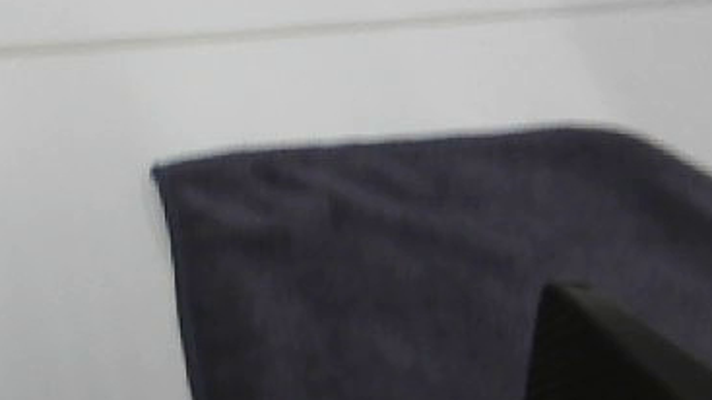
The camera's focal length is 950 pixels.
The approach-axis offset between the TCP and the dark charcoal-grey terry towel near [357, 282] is 9.1 inches.
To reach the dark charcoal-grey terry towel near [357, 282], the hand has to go right.
